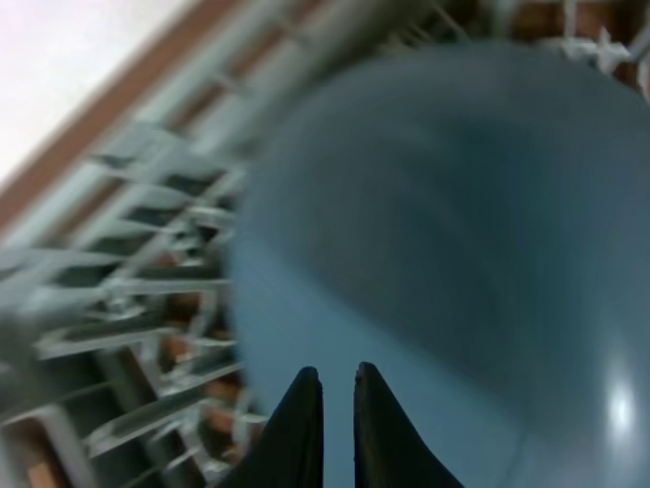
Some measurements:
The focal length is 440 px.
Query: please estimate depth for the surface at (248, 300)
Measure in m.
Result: From the look of it, the surface at (248, 300) is 0.180 meters from the camera.
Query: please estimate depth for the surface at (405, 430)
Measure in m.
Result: From the look of it, the surface at (405, 430) is 0.066 meters from the camera.
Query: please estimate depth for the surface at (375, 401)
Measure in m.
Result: From the look of it, the surface at (375, 401) is 0.075 meters from the camera.
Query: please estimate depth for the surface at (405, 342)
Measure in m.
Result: From the look of it, the surface at (405, 342) is 0.141 meters from the camera.
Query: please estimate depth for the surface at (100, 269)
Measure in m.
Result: From the look of it, the surface at (100, 269) is 0.283 meters from the camera.
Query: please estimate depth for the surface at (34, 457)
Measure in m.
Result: From the look of it, the surface at (34, 457) is 0.228 meters from the camera.
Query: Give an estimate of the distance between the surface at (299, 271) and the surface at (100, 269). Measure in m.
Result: A straight line from the surface at (299, 271) to the surface at (100, 269) would be 0.180 meters long.
